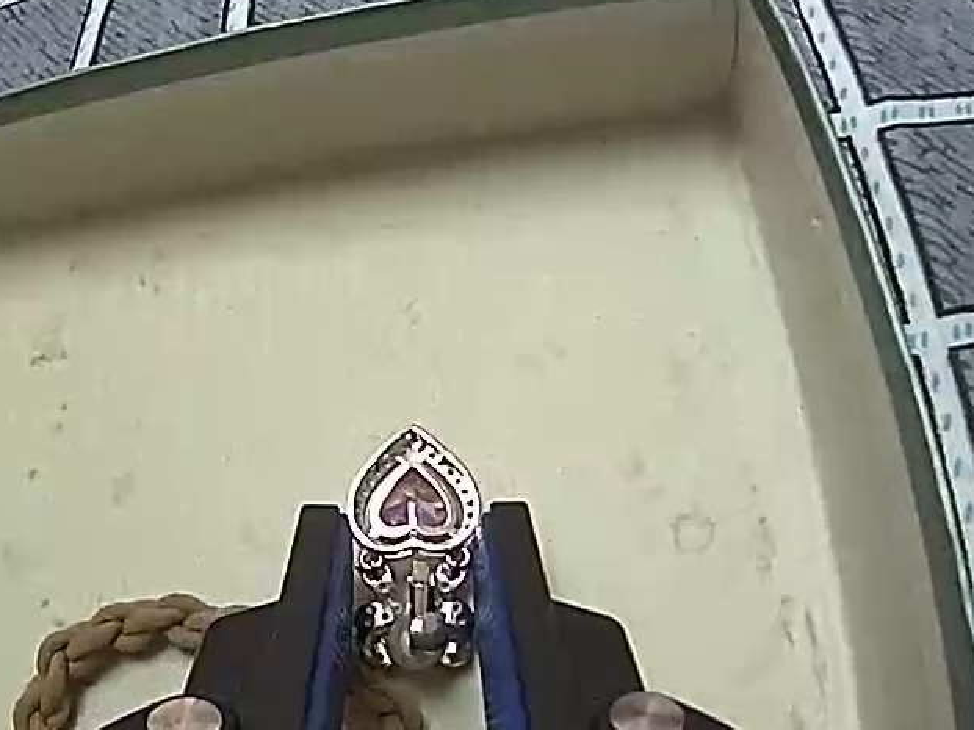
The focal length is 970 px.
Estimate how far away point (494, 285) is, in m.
0.153
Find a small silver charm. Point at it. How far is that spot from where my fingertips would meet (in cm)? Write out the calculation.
Where the fingertips would meet: pixel (413, 561), depth ~ 12.9 cm
Small silver charm: pixel (417, 509), depth ~ 13.0 cm
Forward = object depth - fingertip depth = 13.0 - 12.9 = 0.1 cm
Right of the fingertips ~ 0.0 cm
Down from the fingertips ~ -0.7 cm
Straight-line distance = sqrt(forward**2 + right**2 + down**2) = sqrt(0.1**2 + 0.0**2 + (-0.7)**2) = 0.7 cm
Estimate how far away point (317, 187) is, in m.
0.167
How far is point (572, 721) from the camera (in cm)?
7.7
